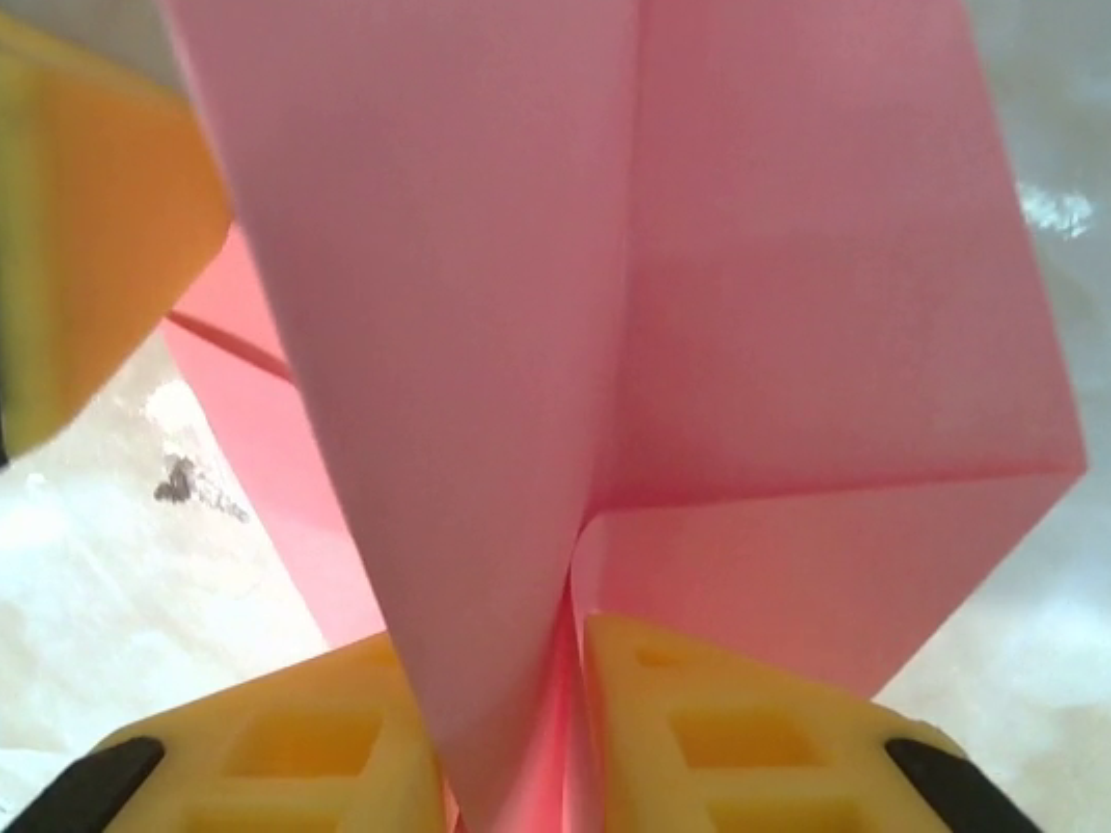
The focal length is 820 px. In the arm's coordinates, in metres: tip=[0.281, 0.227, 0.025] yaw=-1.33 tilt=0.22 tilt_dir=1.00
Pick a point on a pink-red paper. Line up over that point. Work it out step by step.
Pink-red paper: at (721, 277)
Spot straight below the gripper: (527, 651)
Error right in the image ~ 0.020 m
Error up in the image ~ 0.041 m
Image right, in the arm's axes = (cos(yaw), sin(yaw)) = (cos(-1.33), sin(-1.33)) = (0.238, -0.971)
Image up, in the arm's axes = (-sin(yaw), cos(yaw)) = (0.971, 0.238)
Move = error right * image right + error up * image up = 0.020 * (0.238, -0.971) + 0.041 * (0.971, 0.238) = (0.045, -0.010) m
Target = tip + move = (0.281, 0.227) + (0.045, -0.010) = (0.326, 0.217) m
Length of the move = sqrt(0.045**2 + (-0.010)**2) = 0.046 m
Lined up already (within 0.02 m)? 0.046 >= 0.02, so no
